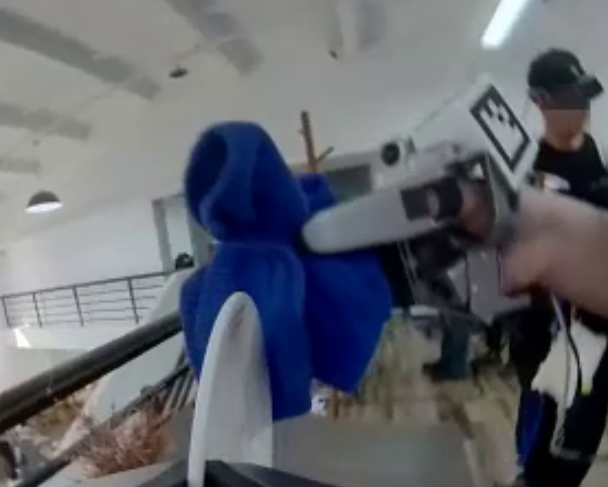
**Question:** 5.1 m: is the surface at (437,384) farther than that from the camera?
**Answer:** no

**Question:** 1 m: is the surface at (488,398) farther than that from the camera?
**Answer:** yes

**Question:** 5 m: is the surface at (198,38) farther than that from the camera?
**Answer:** no

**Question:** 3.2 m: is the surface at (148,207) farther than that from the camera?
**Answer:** yes

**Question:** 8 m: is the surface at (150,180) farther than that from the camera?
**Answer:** no

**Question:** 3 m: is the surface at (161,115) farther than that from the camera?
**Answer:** yes

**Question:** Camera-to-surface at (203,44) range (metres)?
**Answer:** About 3.26 m.

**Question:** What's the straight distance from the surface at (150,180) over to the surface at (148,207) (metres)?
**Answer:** Approximately 0.42 m.

